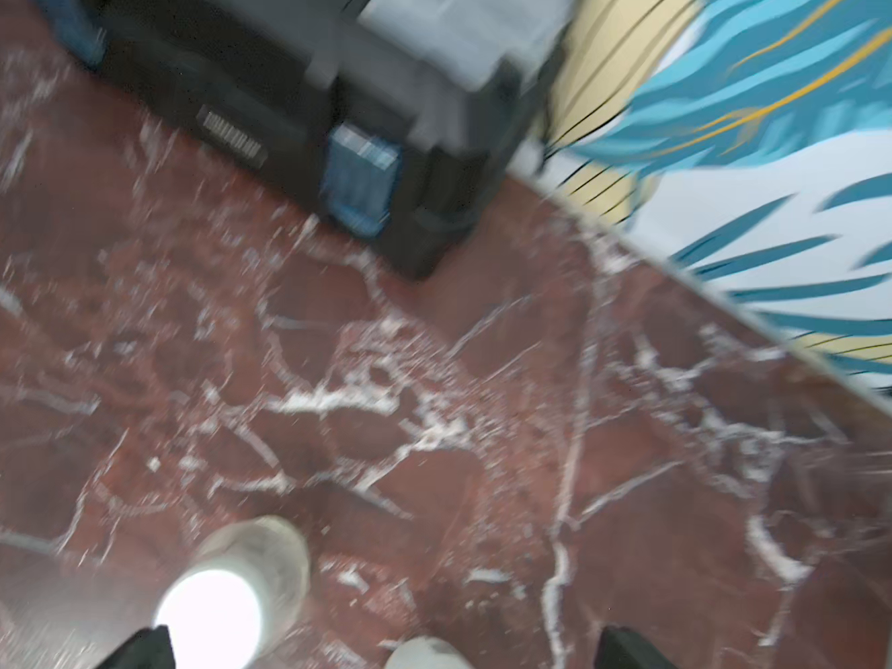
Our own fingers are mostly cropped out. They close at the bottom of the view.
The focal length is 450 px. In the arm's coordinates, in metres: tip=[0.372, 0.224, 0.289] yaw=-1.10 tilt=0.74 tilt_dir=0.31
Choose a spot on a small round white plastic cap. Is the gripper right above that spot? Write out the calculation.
Small round white plastic cap: at (211, 608)
Where the gripper would land: (329, 558)
Offset right in the image ≈ -0.050 m
Offset up in the image ≈ -0.004 m
Image right, in the arm's axes = (cos(yaw), sin(yaw)) = (cos(-1.10), sin(-1.10)) = (0.454, -0.891)
Image up, in the arm's axes = (-sin(yaw), cos(yaw)) = (0.891, 0.454)
Move = offset right × image right + offset up × image up = -0.050 × (0.454, -0.891) + (-0.004) × (0.891, 0.454) = (-0.026, 0.043) m
Target = tip + move = (0.372, 0.224) + (-0.026, 0.043) = (0.346, 0.267) m
Distance to move = √((-0.026)² + 0.043²) = 0.050 m
Lined up (within 0.02 m)? 0.050 ≥ 0.02, so no
